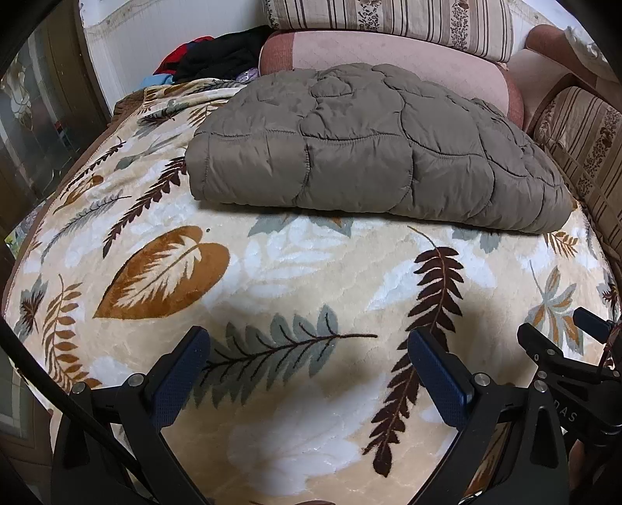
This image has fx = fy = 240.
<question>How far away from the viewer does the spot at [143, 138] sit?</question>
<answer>41.9 cm</answer>
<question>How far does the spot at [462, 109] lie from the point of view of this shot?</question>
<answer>20.7 cm</answer>
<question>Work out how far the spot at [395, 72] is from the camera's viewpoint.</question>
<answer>26.6 cm</answer>
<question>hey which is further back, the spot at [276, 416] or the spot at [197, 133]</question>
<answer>the spot at [197, 133]</answer>
